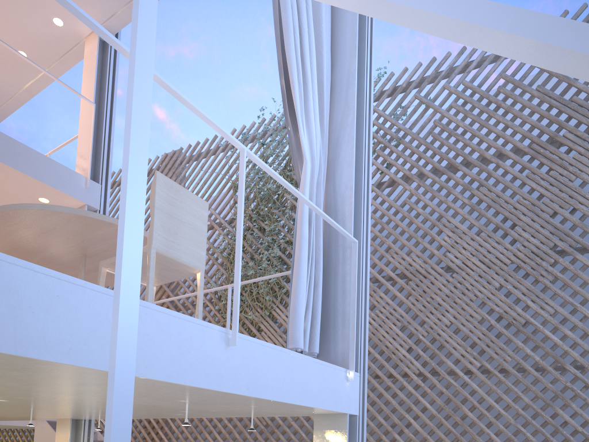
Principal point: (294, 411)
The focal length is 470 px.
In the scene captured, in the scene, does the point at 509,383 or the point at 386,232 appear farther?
the point at 386,232

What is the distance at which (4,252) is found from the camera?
62.7 inches

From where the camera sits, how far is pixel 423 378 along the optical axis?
3.49 metres

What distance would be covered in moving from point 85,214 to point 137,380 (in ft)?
1.94

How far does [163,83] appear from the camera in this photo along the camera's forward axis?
1.04 meters

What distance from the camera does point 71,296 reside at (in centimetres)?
88

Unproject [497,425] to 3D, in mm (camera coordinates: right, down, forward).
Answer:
(1359, 95, 3173)

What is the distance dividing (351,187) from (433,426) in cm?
197

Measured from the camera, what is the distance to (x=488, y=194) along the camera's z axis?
3.33 meters

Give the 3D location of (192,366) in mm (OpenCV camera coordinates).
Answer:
(-242, -107, 1126)

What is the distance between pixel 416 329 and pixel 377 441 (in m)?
0.89

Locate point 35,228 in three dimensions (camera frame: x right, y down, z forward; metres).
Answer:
(-0.77, -0.54, 1.41)

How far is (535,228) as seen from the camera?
3174 mm

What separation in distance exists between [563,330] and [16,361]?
124 inches

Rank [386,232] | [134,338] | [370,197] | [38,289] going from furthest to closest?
1. [386,232]
2. [370,197]
3. [38,289]
4. [134,338]

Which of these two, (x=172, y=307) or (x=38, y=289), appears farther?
(x=172, y=307)

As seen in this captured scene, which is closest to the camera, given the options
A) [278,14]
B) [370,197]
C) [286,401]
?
[286,401]

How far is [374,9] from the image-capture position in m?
0.25

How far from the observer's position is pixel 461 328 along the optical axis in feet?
11.0

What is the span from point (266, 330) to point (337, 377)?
251 centimetres

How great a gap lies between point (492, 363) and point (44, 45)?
420 centimetres

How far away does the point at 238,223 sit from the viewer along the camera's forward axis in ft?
4.09

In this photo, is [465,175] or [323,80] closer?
[323,80]
